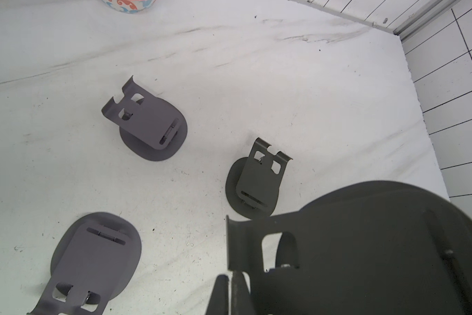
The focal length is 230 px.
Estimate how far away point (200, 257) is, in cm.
28.5
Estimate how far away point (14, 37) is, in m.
0.284
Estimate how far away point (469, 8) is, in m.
0.493
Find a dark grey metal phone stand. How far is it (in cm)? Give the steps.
Location: (152, 124)
Endpoints: (126, 145), (164, 100)
Apparent size = sqrt((164 - 126)^2 + (145 - 100)^2) = 59 px
Actual size ≈ 7.2 cm
Distance from the camera = focal length * actual size / apparent size = 230 * 7.2 / 59 = 28.1 cm
